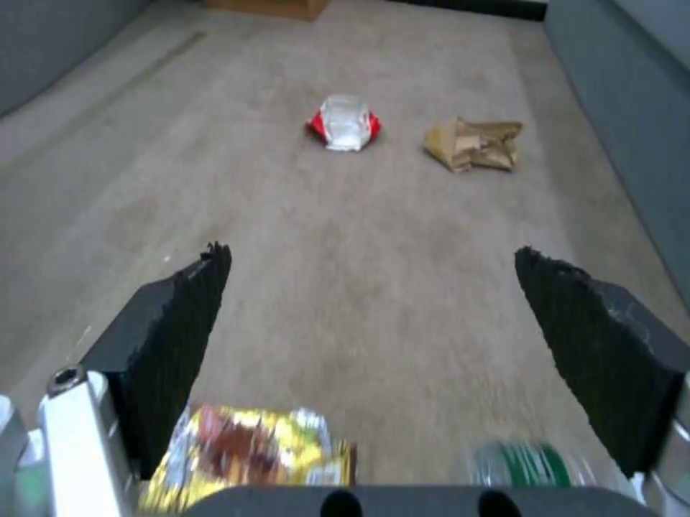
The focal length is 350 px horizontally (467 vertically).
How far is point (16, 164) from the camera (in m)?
0.617
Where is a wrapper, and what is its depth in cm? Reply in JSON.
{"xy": [223, 447], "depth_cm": 33.0}
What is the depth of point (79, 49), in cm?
87.3
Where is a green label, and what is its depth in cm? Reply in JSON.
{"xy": [535, 465], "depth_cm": 27.9}
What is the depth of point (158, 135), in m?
0.700
